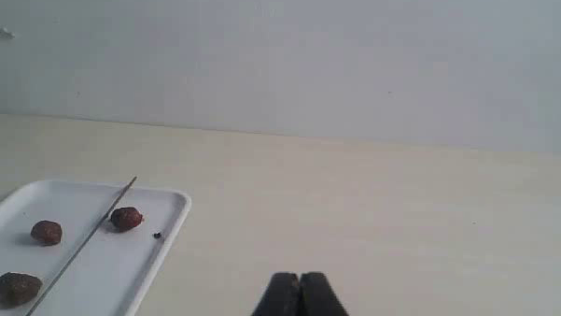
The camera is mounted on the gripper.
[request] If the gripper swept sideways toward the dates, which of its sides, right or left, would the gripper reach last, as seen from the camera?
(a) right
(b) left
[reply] b
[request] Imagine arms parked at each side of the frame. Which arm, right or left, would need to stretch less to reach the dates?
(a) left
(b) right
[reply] a
